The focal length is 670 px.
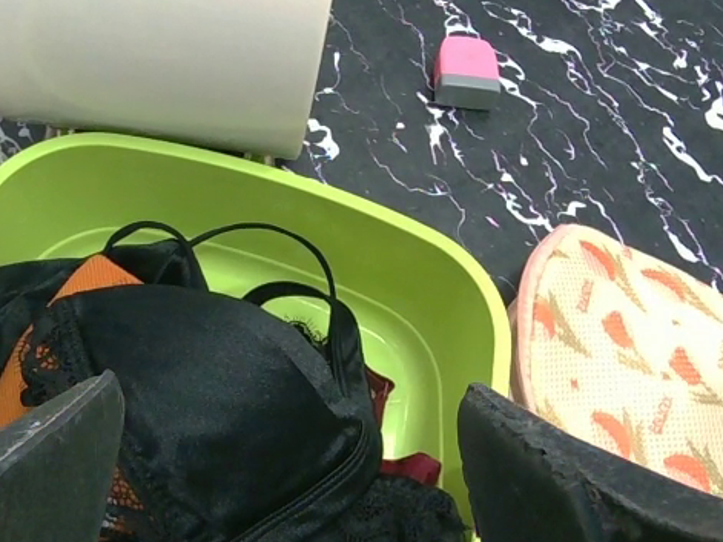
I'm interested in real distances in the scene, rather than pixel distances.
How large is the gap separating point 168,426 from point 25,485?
0.133 metres

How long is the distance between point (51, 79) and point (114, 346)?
146 mm

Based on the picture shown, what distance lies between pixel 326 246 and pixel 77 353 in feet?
0.533

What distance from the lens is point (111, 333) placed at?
0.804ft

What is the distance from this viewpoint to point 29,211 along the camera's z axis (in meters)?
0.335

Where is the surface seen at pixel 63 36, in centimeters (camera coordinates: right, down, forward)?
(-13.0, -10.2, 28.3)

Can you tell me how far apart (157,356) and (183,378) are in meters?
0.014

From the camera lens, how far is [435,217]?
17.66 inches

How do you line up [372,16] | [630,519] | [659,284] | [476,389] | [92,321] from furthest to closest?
[372,16] > [659,284] > [92,321] > [476,389] > [630,519]

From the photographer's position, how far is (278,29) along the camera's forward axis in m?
0.280

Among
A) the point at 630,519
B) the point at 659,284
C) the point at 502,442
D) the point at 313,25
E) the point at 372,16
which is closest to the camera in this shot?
the point at 630,519

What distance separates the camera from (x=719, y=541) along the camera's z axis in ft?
0.206

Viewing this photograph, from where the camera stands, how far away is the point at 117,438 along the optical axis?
0.143 meters

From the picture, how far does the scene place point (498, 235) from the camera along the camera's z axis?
45.0cm

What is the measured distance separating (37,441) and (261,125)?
25.6 cm

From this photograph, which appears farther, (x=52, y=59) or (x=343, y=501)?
(x=52, y=59)

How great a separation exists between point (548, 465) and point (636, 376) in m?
0.302

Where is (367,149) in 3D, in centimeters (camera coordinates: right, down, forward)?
(0.3, -8.2, 46.5)

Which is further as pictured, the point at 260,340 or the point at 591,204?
the point at 591,204

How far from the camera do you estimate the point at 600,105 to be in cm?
52.3

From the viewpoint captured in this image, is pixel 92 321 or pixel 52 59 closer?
pixel 92 321

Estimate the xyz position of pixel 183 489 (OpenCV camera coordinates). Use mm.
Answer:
(-61, 74, 217)

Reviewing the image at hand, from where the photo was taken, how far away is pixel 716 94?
549 millimetres
